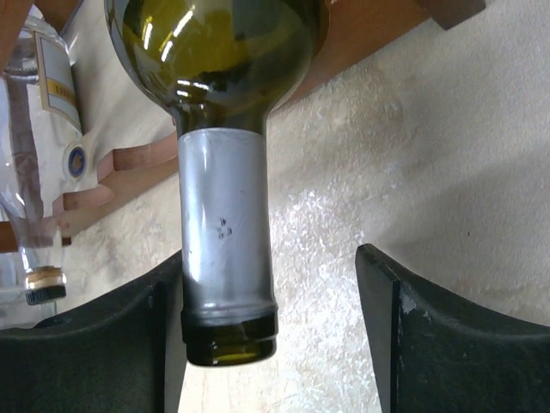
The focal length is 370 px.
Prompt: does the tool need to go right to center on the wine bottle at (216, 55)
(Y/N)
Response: N

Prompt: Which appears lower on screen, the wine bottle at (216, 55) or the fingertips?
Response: the fingertips

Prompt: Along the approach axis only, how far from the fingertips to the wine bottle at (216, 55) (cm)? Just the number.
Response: 1.3

